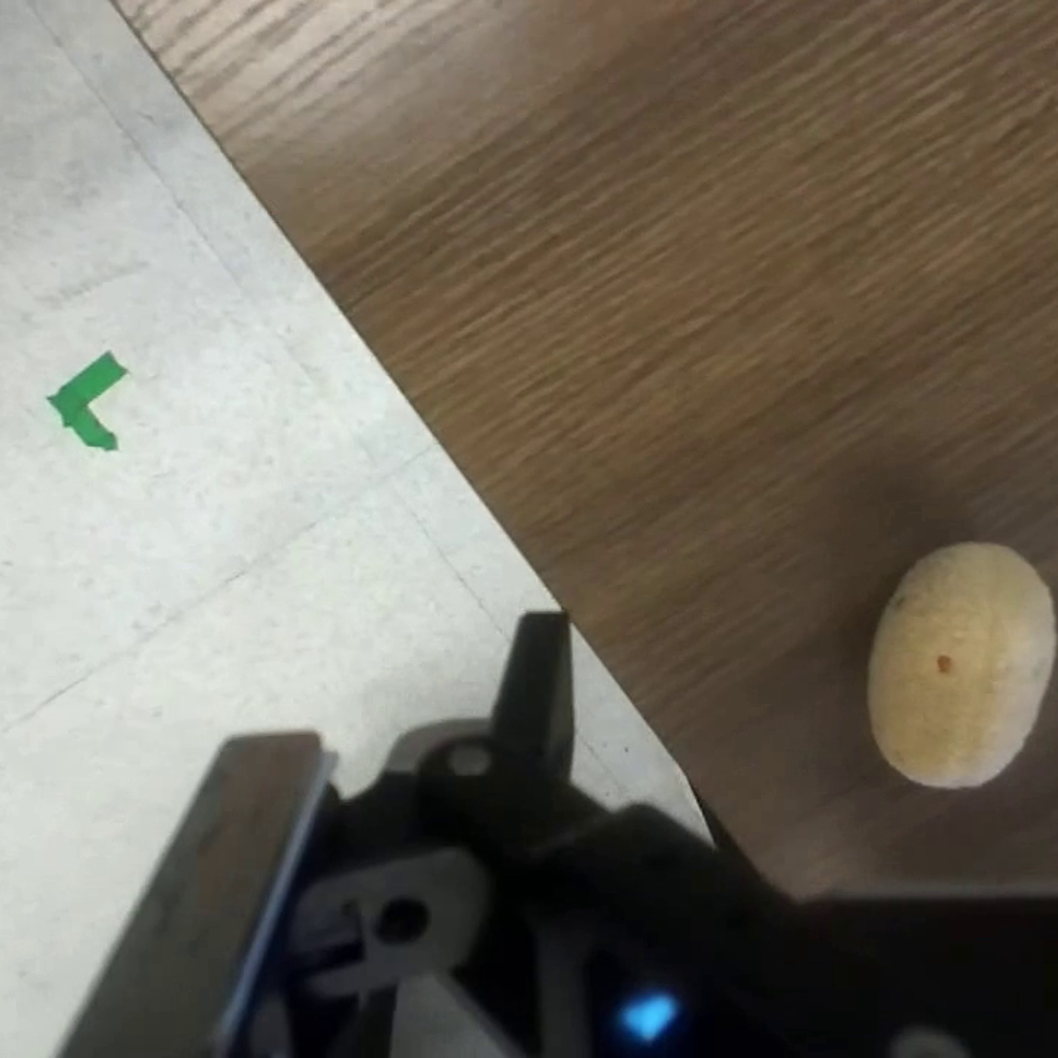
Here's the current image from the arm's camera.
the small beige ball longest visible dimension	5.2 cm
the small beige ball distance from viewpoint	21.8 cm
width (the small beige ball)	3.6 cm
